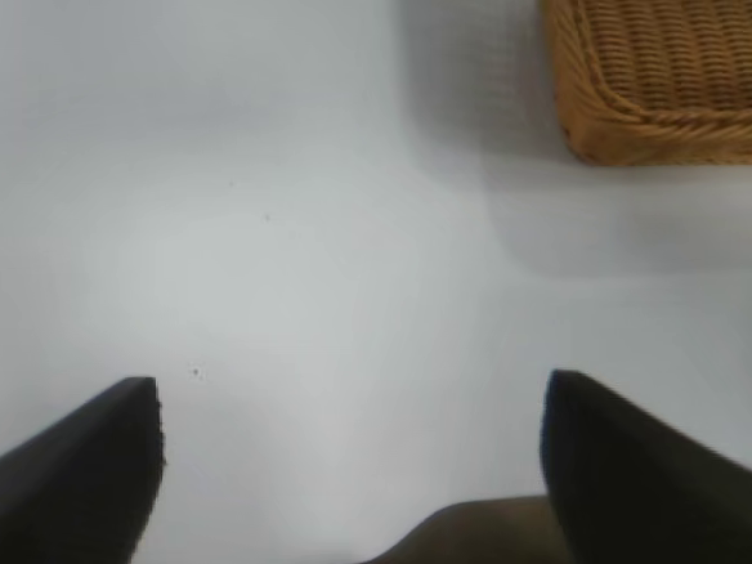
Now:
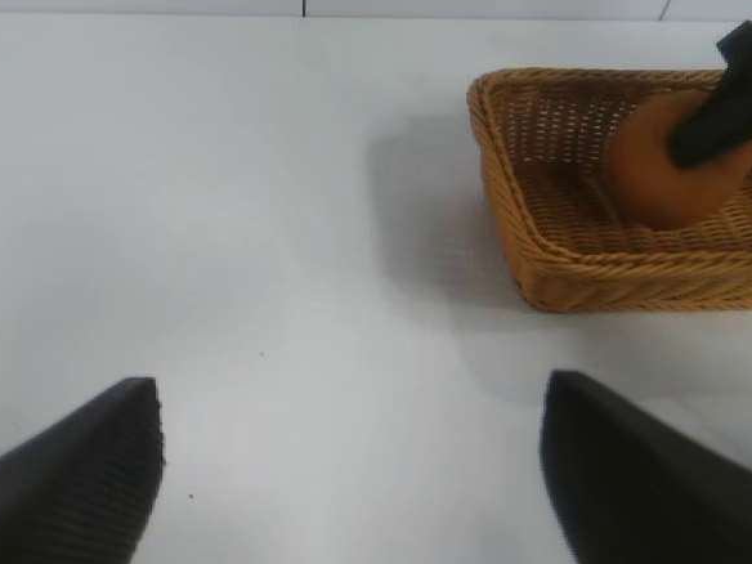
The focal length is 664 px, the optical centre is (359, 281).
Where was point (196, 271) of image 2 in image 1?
[188, 105]
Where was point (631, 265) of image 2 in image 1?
[714, 127]
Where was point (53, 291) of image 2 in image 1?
[24, 129]
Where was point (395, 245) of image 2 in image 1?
[423, 75]
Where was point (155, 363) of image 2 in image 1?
[147, 220]
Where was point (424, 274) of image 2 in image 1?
[455, 114]
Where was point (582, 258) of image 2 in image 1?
[656, 116]
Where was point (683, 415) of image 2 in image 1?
[733, 288]
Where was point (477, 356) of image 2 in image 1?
[510, 216]
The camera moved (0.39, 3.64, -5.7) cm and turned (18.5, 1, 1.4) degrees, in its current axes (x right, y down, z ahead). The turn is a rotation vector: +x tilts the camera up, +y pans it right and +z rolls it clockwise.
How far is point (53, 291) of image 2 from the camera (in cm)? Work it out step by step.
Match in image 1: (24, 129)
Lens distortion: small
Corrected for the turn = (24, 129) rotated by (-18.5, -1, -1.4) degrees = (15, 354)
Disparity in y = 354 - 291 = 63 px
Pixels from centre = 354 - 281 = 73 px
Depth = (focal length * move down - pixels from centre * move ahead) / disparity = (664 * 3.64 - 73 * (-5.7)) / 63 = (2416.96 - (-416.1)) / 63 = 2833.06 / 63 = 45.0 cm
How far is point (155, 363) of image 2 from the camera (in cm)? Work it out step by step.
Match in image 1: (147, 220)
Lens distortion: small
Corrected for the turn = (147, 220) rotated by (-18.5, -1, -1.4) degrees = (130, 443)
Disparity in y = 443 - 363 = 80 px
Pixels from centre = 443 - 281 = 162 px
Depth = (focal length * move down - pixels from centre * move ahead) / disparity = (664 * 3.64 - 162 * (-5.7)) / 80 = (2416.96 - (-923.4)) / 80 = 3340.36 / 80 = 41.8 cm
